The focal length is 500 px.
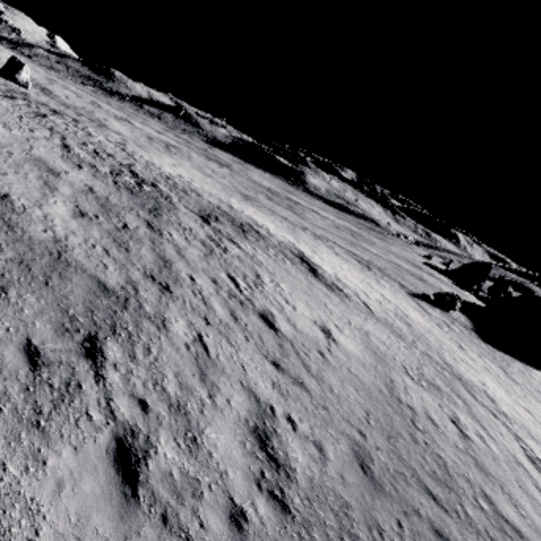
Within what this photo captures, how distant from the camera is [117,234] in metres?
14.4

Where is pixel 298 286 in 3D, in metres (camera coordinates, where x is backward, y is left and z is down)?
(-20.67, -1.04, 0.53)

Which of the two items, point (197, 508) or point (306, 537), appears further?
point (306, 537)

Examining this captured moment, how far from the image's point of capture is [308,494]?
960cm

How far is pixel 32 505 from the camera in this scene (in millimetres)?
6094

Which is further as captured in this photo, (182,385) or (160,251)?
(160,251)

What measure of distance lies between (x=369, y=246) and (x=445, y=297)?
25.6m

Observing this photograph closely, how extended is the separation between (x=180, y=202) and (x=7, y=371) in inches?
640

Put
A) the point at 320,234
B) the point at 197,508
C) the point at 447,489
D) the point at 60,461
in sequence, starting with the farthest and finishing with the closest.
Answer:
1. the point at 320,234
2. the point at 447,489
3. the point at 197,508
4. the point at 60,461

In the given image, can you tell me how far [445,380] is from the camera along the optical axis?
21.3m

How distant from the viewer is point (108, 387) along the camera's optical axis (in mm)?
8460

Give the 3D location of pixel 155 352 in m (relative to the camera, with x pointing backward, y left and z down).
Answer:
(-10.08, 2.33, 1.59)

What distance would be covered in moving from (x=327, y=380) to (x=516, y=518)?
5491 millimetres

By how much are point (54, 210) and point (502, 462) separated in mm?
15311

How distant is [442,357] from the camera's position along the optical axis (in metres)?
25.7

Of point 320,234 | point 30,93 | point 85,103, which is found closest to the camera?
point 30,93

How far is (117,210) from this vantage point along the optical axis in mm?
16451

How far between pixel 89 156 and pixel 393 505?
694 inches

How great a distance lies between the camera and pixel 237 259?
19100mm

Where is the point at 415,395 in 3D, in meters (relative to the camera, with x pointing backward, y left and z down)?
(-17.49, -4.56, 3.90)

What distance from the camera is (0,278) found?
30.0ft

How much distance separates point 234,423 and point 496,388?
20683mm

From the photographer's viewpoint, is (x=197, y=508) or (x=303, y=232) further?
(x=303, y=232)
